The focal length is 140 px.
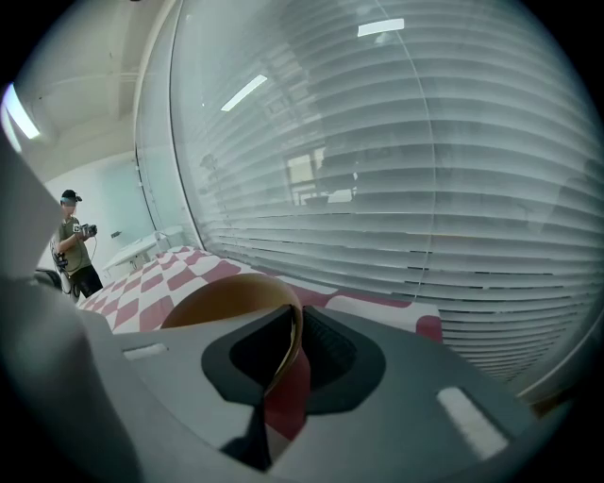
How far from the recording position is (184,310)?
0.384ft

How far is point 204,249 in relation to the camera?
1.309 feet

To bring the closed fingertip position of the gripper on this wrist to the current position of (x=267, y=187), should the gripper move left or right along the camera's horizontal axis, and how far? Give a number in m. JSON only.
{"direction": "left", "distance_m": 0.040}

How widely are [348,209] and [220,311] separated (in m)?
0.177

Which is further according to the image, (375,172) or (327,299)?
(327,299)

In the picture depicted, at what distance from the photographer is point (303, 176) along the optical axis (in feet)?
0.527

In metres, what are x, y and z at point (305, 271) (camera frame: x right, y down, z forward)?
(0.008, 0.054, 0.224)

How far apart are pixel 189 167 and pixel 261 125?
11.63 inches

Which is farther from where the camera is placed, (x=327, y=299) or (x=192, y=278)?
(x=192, y=278)

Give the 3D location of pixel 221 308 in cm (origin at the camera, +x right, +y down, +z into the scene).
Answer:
(-8.5, 7.7, 13.2)

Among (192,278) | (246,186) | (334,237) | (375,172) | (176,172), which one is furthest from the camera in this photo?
(176,172)

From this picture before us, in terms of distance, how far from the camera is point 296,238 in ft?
0.669

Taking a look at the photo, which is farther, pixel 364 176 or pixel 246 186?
pixel 246 186

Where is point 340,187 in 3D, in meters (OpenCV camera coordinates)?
(0.042, -0.053, 0.144)

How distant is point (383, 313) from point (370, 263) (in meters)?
0.059

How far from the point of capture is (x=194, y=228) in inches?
14.83

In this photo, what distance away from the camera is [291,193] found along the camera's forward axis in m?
0.178

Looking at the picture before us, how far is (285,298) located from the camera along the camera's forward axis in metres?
0.120

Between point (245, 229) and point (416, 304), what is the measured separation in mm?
283

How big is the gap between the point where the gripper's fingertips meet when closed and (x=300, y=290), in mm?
69

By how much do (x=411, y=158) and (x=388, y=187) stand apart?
3.5 cm

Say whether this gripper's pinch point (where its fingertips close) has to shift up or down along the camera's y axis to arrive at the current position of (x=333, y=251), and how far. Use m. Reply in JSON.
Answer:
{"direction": "up", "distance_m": 0.035}

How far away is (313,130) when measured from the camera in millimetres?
131

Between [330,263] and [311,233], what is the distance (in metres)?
0.049

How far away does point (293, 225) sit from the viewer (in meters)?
0.197

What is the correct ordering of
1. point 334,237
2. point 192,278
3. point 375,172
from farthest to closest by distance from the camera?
point 192,278 > point 334,237 > point 375,172

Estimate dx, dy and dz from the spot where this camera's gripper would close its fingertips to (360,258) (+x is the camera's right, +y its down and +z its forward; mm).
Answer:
(80, -27, 58)
